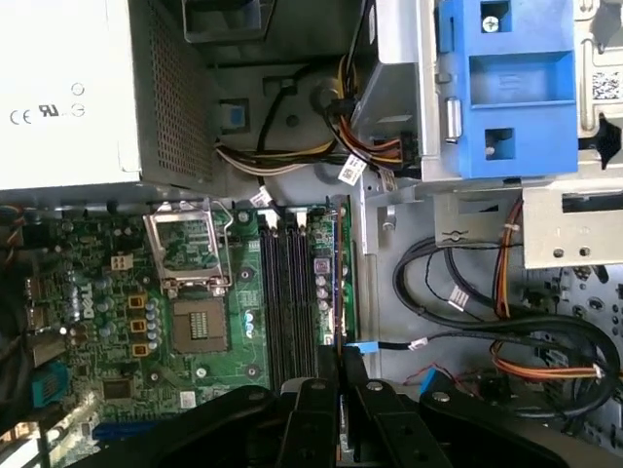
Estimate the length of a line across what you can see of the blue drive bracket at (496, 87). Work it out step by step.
Physical span ≈ 4.1 cm
Endpoints: (454, 89), (574, 85)
Span in the image = √((574 − 454)² + (89 − 85)²) = 120 px
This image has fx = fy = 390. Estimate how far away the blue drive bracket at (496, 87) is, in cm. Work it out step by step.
Depth = focal length × physical span ÷ span in the image = 390 × 4.1 ÷ 120 = 13.3 cm
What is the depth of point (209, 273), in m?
0.281
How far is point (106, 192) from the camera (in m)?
0.181
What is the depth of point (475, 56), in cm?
13.1
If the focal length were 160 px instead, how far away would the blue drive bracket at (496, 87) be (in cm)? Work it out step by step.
Depth = focal length × physical span ÷ span in the image = 160 × 4.1 ÷ 120 = 5.5 cm
